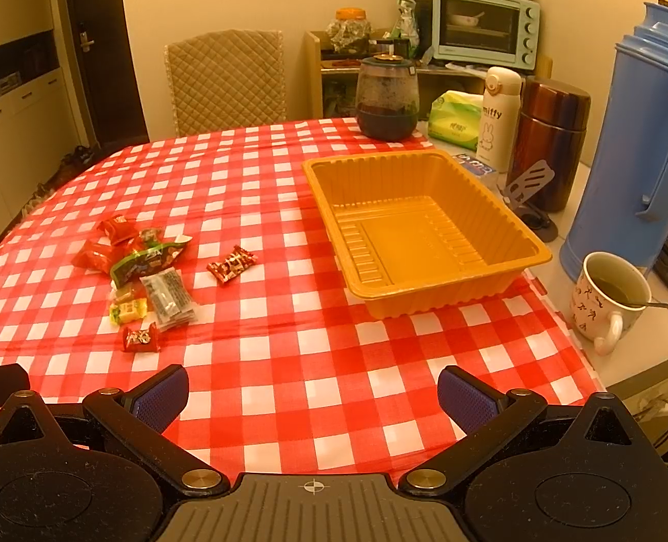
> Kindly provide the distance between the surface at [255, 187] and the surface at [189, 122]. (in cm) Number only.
90.2
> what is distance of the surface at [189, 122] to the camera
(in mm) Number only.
1272
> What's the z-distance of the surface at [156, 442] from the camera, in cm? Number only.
6.5
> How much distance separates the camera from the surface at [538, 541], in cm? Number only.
3.9
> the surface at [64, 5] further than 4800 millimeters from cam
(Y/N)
N
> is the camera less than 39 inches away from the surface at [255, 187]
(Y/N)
Y
